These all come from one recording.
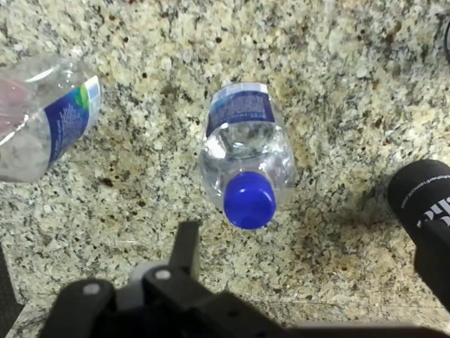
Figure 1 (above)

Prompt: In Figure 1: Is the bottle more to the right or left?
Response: left

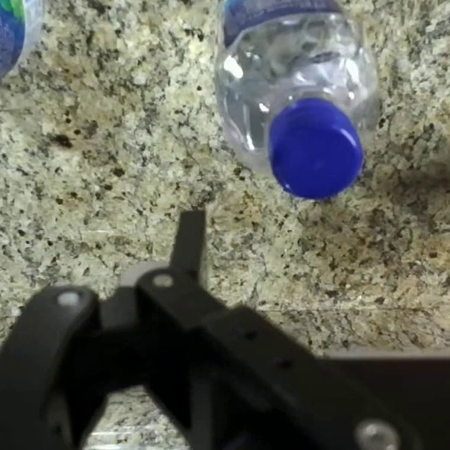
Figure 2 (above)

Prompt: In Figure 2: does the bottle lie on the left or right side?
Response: right

